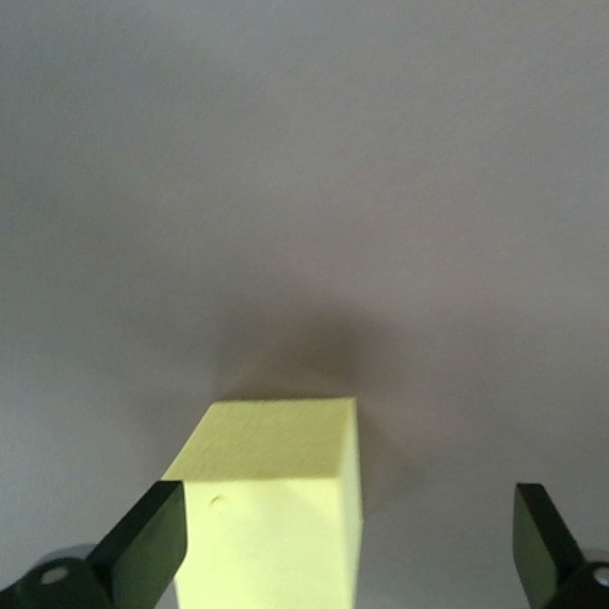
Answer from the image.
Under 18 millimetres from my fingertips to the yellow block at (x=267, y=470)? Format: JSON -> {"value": false}
